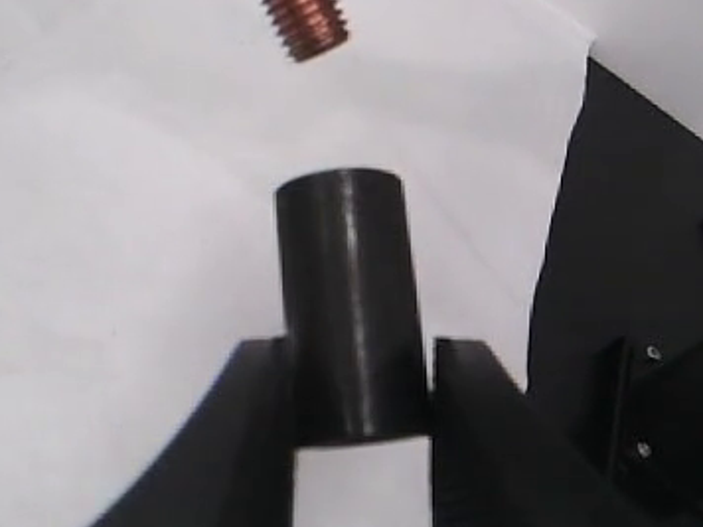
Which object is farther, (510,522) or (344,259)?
(344,259)

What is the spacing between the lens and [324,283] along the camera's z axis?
0.385ft

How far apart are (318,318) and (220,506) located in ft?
0.124

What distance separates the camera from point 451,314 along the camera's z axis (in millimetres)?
523

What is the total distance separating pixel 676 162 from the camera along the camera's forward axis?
0.756 meters

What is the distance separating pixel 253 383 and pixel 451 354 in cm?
2.3

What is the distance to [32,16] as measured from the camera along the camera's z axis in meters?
0.482

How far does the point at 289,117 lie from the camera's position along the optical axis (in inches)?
21.31

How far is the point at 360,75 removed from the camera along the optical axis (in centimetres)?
59.6

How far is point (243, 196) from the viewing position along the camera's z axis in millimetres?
490

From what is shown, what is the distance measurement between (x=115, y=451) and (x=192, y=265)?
0.097m

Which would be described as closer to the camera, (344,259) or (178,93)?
(344,259)

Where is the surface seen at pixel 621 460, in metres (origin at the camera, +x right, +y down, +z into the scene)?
(0.140, 0.101, 0.525)

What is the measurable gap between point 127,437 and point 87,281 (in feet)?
0.230

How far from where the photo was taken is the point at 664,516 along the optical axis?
1.727 ft

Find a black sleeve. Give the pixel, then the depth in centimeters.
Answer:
(352,301), 11.7 centimeters

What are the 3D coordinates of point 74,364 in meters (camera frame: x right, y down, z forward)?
(-0.110, 0.040, 0.397)

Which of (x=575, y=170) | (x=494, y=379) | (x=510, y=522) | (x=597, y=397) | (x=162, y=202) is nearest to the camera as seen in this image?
(x=510, y=522)
